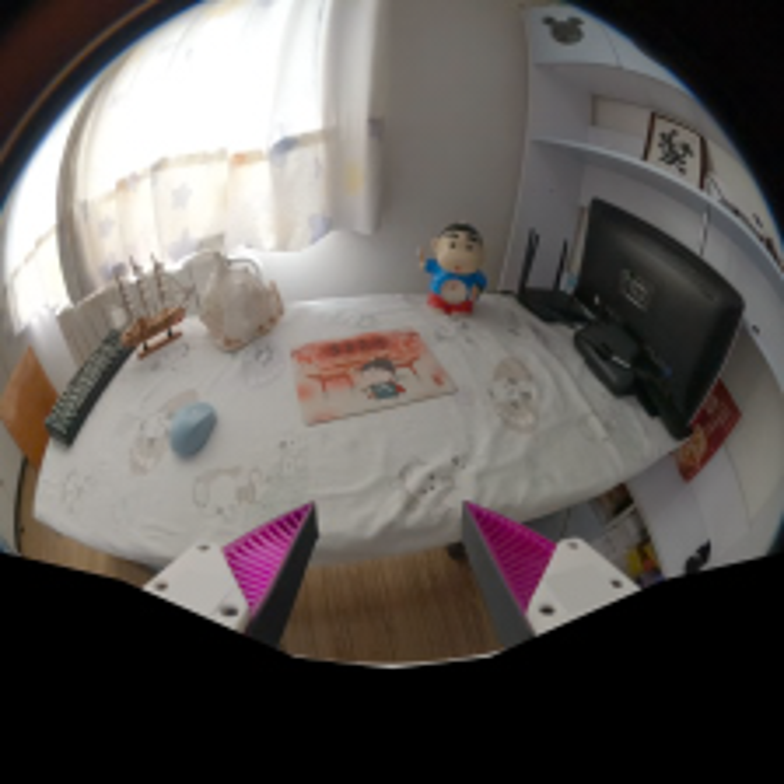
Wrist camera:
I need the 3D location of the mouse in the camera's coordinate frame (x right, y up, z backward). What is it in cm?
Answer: (-29.0, -6.1, -37.7)
